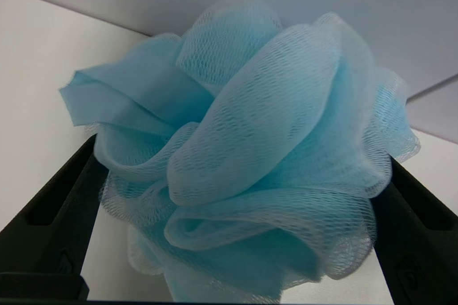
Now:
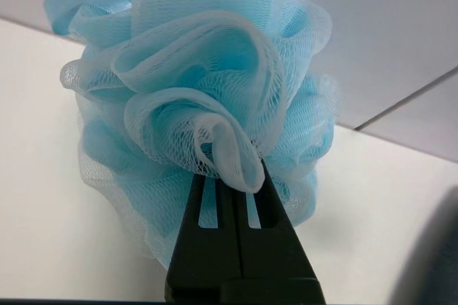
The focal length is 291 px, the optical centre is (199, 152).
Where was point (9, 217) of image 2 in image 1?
out of view
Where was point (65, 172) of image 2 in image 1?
[31, 155]
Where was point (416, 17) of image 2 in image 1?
out of view
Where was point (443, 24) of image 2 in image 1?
out of view
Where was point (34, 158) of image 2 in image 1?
out of view
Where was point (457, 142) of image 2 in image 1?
out of view
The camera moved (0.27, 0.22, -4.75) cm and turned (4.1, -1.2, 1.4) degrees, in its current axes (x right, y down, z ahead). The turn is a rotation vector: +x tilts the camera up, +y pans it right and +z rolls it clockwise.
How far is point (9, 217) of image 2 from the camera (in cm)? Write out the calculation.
In image 1: out of view, so can't triangulate
Estimated depth ≈ 24.9 cm
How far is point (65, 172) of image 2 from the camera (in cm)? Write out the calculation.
In image 1: (31, 155)
Lens distortion: small
Corrected for the turn = (31, 155) rotated by (-4.1, 1.2, -1.4) degrees = (39, 180)
Shift in x = 39 − 65 = -26 px
Pixels from centre = 39 − 199 = -160 px
Depth = (focal length × move right − pixels from centre × move ahead) / shift = (291 × 0.27 − (-160) × (-4.75)) / (-26) = (78.57 − 760) / (-26) = -681.43 / (-26) = 26.2 cm
